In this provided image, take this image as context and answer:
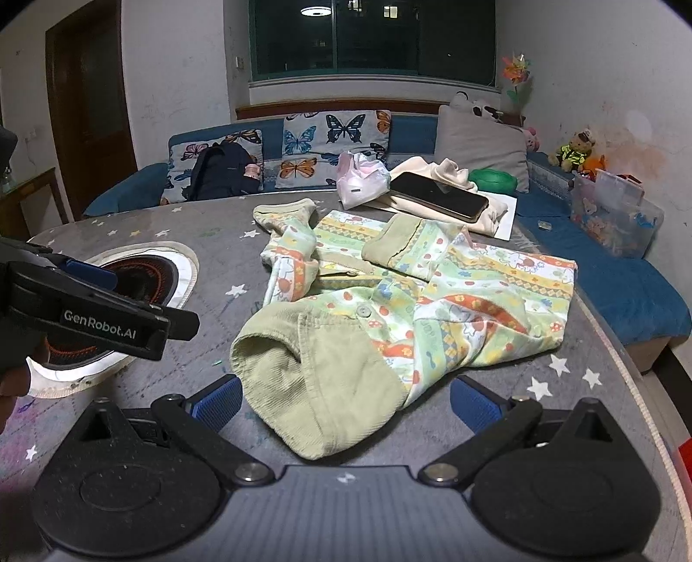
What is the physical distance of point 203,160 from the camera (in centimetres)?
141.1

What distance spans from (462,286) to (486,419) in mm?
198

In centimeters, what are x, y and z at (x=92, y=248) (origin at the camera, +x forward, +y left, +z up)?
(47.2, 48.1, 7.0)

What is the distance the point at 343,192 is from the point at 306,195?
111 millimetres

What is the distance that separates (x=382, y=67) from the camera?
224.2 centimetres

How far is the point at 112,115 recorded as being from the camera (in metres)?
1.85

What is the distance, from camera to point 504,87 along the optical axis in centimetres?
211.2

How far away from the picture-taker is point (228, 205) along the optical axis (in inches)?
22.49

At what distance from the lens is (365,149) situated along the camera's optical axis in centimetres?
172.6

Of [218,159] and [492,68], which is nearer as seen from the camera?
[218,159]

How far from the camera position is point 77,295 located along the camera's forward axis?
0.318 feet

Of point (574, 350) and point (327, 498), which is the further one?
point (574, 350)

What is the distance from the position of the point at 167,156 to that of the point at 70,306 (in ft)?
7.55

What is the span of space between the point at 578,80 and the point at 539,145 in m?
0.61

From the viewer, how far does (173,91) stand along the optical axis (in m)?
1.66

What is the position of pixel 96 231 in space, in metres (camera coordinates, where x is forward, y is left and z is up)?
(0.543, 0.542, 0.118)

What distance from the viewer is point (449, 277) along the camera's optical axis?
296 millimetres

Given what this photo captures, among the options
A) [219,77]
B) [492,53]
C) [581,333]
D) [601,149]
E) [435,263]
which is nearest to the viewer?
[581,333]

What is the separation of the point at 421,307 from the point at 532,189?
1.84 meters

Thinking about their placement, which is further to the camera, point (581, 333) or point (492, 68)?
point (492, 68)

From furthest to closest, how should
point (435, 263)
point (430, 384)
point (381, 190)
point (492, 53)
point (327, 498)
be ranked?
1. point (492, 53)
2. point (381, 190)
3. point (435, 263)
4. point (430, 384)
5. point (327, 498)

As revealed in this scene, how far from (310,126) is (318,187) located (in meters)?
0.38

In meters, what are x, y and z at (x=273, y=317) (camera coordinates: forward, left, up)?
(0.224, 0.051, -0.025)
